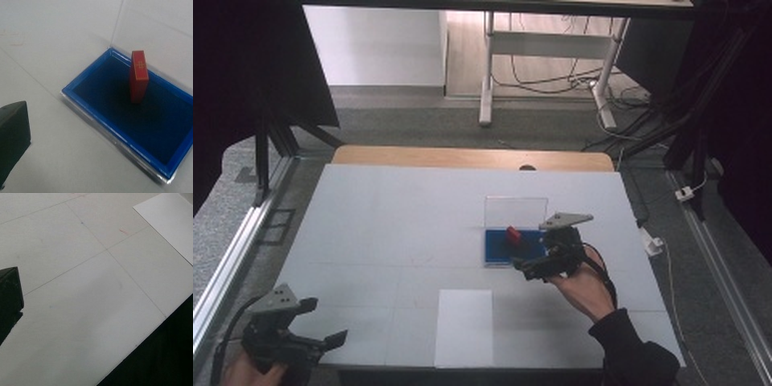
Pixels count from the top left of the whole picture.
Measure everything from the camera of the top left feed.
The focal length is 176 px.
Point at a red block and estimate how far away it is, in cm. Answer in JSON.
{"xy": [138, 75], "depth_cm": 14.2}
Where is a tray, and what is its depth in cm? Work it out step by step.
Location: (98, 82)
Edges: (76, 78), (190, 147)
Span in the image = sqrt((190 - 76)**2 + (147 - 78)**2) = 133 px
True span ~ 13.2 cm
Distance from the camera = focal length * true span / span in the image = 176 * 13.2 / 133 = 17.5 cm
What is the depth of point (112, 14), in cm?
27.3
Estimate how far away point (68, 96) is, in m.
0.187
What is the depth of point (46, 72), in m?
0.225
